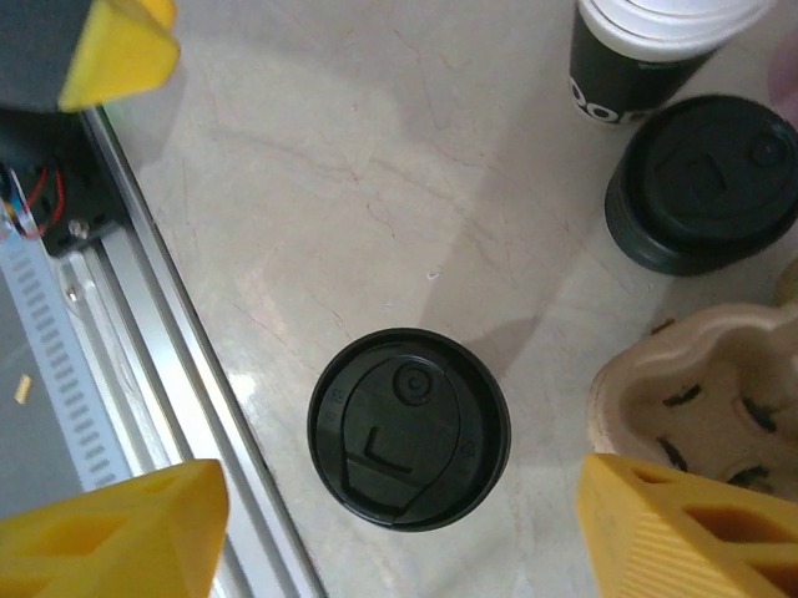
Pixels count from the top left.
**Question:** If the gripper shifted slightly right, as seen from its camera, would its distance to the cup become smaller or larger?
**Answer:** Smaller

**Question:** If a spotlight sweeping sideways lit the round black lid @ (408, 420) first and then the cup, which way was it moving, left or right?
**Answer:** Right

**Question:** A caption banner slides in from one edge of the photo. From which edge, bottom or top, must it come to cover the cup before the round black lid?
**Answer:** Top

